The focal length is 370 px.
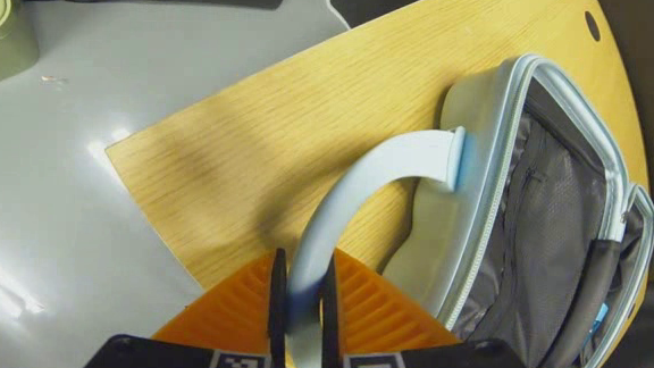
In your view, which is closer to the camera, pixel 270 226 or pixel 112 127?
pixel 270 226

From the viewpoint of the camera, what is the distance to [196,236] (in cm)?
14.4

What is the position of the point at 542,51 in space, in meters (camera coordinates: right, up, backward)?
(0.230, 0.143, -0.310)

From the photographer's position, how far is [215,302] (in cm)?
10.8

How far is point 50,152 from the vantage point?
601 mm

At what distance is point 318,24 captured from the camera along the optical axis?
939mm

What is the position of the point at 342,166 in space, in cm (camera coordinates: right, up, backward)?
(0.8, 1.0, -18.1)

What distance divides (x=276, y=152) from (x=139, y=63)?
71.8 centimetres

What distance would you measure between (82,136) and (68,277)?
1.165 feet

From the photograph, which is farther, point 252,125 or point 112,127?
point 112,127

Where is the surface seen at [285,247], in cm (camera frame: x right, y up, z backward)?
(-1.9, -3.4, -16.6)

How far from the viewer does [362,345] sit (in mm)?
92

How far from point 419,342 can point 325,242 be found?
55 millimetres

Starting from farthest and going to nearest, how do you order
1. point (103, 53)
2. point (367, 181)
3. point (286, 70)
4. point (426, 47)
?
point (103, 53), point (426, 47), point (286, 70), point (367, 181)

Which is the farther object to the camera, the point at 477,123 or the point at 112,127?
the point at 112,127

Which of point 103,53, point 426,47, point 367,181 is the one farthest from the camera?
point 103,53

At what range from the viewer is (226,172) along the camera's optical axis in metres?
0.150

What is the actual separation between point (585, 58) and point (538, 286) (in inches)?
15.01

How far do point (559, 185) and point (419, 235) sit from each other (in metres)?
0.137

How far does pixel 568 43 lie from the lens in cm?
35.7

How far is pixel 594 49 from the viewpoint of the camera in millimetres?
416

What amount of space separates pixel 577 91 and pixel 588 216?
13.3 cm

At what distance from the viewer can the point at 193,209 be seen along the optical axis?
0.470ft
